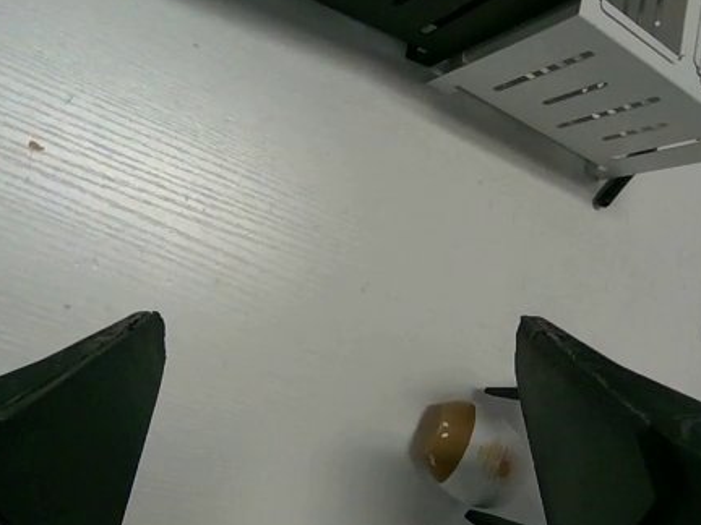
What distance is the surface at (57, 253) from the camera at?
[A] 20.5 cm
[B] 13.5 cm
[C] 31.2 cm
C
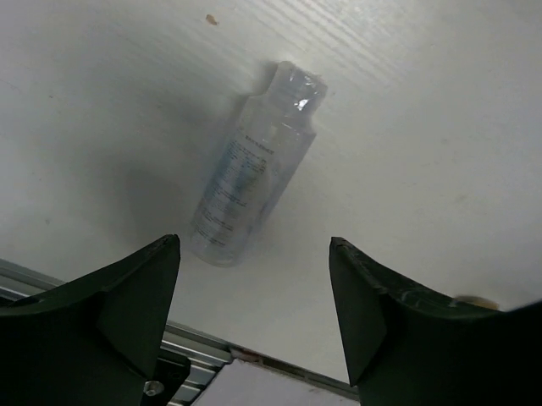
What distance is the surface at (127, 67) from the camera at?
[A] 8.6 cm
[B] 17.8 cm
B
